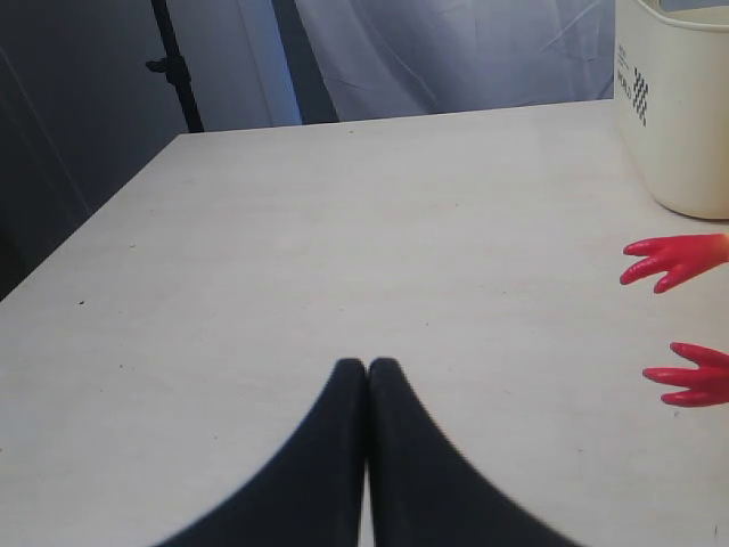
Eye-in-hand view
The spot at pixel (149, 108) has a depth from the camera of 1.06 meters.
Comparing how far the spot at pixel (318, 316) and the spot at pixel (537, 56) are from the camera, the farther is the spot at pixel (537, 56).
Seen from the camera, the spot at pixel (363, 342) lies at a depth of 0.37 meters.
In this image, the depth of the spot at pixel (216, 345) is roughly 0.39 meters.
